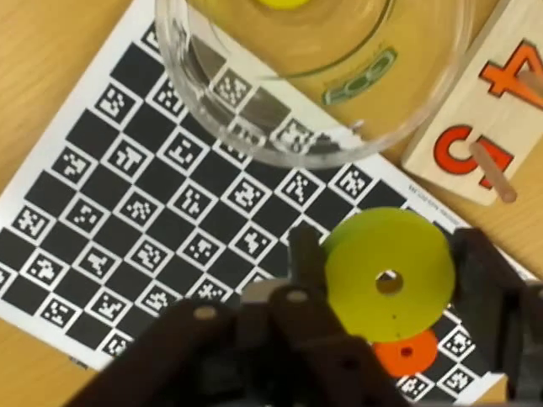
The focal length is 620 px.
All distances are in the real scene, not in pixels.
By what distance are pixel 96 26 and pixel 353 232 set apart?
18.7 cm

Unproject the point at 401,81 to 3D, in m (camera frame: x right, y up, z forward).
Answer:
(0.064, 0.060, 0.303)

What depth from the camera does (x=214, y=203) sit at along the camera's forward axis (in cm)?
32.3

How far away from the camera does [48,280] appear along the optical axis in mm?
337

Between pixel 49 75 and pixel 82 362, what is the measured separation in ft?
0.544

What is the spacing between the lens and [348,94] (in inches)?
12.05

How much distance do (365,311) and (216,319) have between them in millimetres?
63

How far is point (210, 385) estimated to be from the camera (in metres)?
0.116

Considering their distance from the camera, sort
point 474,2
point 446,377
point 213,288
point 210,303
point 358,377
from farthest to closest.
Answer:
point 446,377 > point 213,288 > point 474,2 > point 210,303 > point 358,377

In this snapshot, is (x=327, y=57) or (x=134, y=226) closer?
(x=327, y=57)

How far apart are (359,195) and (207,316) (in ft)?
0.714

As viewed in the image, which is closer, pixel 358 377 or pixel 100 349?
pixel 358 377

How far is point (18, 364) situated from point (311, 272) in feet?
1.026

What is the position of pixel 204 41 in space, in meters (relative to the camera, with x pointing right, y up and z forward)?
(-0.031, 0.076, 0.286)

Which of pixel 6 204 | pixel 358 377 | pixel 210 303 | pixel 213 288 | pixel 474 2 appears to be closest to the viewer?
pixel 358 377

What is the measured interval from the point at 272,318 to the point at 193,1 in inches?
7.98

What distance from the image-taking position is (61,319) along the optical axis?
348 millimetres

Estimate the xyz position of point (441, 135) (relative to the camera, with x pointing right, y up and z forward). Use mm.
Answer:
(85, 34, 306)

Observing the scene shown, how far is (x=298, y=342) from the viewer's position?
0.107 metres

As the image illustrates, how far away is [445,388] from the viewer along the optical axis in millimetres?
385

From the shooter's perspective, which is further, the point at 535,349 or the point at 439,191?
the point at 439,191

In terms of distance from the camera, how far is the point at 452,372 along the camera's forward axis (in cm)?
38.0

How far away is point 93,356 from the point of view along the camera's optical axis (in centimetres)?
36.0
